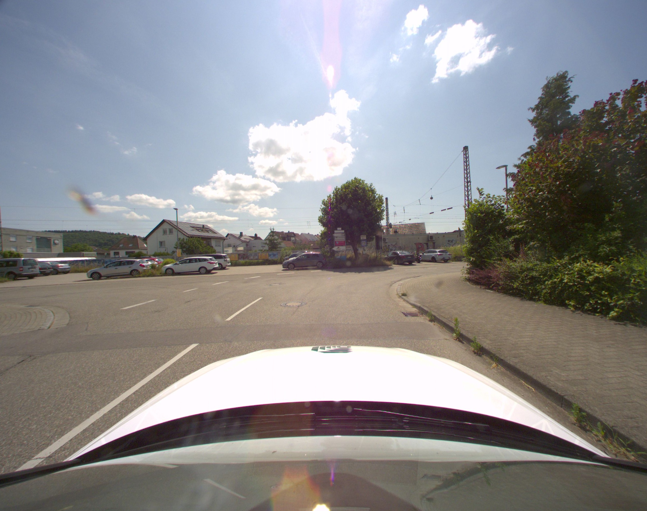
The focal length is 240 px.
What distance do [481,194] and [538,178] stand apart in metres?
3.79

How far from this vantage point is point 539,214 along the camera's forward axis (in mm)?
6561

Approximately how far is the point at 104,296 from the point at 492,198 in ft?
60.6

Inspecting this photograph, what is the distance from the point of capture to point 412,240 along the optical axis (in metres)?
32.5

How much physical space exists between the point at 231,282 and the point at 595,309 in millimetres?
15262

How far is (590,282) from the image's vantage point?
15.9 feet

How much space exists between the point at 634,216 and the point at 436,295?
4657 mm

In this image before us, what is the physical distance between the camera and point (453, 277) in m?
12.6

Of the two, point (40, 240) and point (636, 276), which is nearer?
point (636, 276)

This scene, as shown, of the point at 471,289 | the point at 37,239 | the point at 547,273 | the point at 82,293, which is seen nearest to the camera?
the point at 547,273

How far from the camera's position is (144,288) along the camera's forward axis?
45.8 feet

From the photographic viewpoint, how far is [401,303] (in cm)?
738

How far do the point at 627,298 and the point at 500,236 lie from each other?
6.36m

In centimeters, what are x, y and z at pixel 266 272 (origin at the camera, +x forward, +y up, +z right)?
(2143, -157, -544)

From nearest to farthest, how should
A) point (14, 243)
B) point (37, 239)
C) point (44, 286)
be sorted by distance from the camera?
point (44, 286) → point (14, 243) → point (37, 239)

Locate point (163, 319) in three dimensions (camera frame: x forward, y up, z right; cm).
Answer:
(648, -173, -441)

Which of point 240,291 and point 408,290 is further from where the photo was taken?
point 240,291

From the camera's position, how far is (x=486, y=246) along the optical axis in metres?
9.77

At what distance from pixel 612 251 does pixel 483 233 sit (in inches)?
203

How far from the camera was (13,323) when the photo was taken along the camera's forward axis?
6.68m

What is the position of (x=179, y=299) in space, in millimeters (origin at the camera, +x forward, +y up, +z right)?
(9512, -1770, -5831)

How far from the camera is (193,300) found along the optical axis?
9.29 metres

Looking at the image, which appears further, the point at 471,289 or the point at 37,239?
the point at 37,239
